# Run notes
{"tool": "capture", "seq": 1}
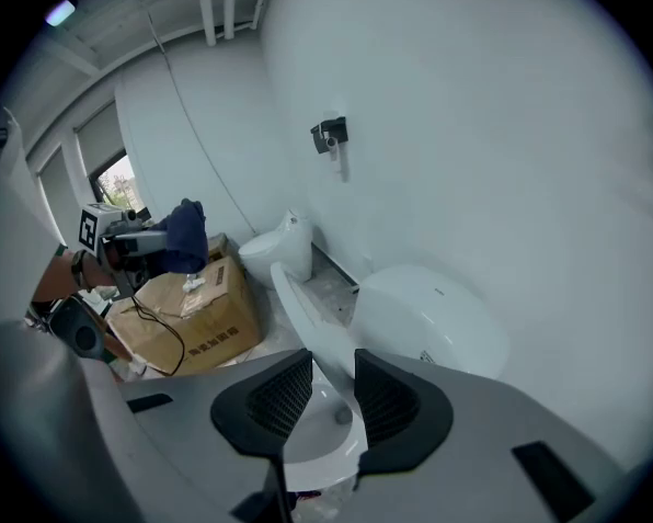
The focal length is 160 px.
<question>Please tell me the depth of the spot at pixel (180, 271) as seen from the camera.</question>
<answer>20.2 cm</answer>
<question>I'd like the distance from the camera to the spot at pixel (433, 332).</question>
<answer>24.3 cm</answer>
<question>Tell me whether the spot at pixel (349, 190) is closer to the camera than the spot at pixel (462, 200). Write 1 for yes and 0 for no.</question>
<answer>0</answer>
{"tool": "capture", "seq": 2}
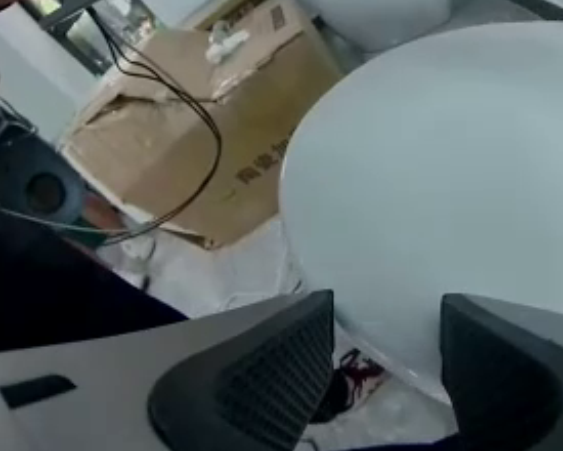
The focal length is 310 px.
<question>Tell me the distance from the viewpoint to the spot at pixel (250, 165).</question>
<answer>93.0 cm</answer>
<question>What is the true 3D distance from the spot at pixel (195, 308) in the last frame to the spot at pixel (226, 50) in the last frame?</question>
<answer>85.7 cm</answer>
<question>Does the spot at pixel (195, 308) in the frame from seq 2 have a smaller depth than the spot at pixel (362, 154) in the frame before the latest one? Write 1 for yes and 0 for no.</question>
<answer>0</answer>
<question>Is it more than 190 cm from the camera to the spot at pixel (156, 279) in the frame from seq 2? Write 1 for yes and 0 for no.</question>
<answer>0</answer>
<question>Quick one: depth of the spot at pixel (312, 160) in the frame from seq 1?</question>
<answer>106.6 cm</answer>
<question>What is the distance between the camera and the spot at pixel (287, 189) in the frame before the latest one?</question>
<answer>162.6 cm</answer>
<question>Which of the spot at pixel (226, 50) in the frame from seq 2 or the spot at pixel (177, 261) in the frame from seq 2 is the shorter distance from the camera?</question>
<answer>The spot at pixel (226, 50) in the frame from seq 2</answer>
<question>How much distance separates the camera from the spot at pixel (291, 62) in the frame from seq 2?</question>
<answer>72.3 cm</answer>
